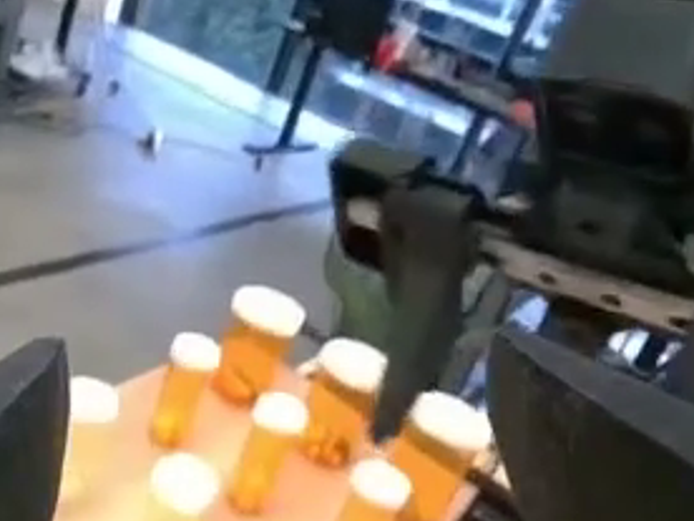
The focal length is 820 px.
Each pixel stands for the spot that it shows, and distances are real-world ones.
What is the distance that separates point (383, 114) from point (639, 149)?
472.8 centimetres

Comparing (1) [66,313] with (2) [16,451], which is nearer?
(2) [16,451]

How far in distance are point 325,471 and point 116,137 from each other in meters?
3.958

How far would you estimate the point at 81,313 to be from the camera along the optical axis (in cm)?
252.0

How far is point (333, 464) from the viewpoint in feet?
1.641

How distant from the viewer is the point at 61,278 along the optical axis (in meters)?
2.667

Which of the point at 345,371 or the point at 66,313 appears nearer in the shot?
the point at 345,371

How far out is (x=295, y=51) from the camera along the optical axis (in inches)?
197.96

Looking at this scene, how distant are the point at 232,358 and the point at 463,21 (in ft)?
14.913

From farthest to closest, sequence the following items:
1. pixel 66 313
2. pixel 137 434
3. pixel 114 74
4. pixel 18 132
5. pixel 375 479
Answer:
pixel 114 74 > pixel 18 132 > pixel 66 313 > pixel 137 434 > pixel 375 479

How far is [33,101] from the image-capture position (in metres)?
4.189

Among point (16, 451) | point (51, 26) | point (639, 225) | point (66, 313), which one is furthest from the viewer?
point (51, 26)

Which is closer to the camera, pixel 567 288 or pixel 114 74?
pixel 567 288

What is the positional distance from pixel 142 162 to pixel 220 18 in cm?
159.2

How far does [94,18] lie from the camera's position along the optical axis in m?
4.966

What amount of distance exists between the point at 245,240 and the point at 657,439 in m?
3.542

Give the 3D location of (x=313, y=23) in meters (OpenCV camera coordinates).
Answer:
(-0.204, -1.335, 4.590)

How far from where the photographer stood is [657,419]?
8.4cm

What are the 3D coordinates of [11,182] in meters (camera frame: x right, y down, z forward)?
(-1.394, -0.322, 3.199)

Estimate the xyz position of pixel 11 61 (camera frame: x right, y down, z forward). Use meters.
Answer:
(-1.709, -1.015, 3.901)

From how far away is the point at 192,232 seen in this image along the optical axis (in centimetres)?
342.8

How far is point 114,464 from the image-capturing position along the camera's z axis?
42.1cm

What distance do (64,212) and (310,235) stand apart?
127.8 cm
